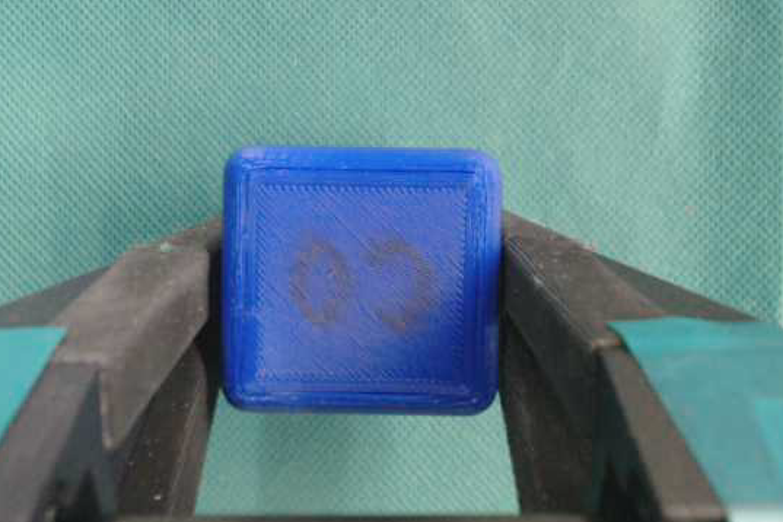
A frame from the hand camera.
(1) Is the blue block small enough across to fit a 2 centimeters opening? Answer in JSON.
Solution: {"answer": false}
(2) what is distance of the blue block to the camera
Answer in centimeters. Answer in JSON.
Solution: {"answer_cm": 13.1}
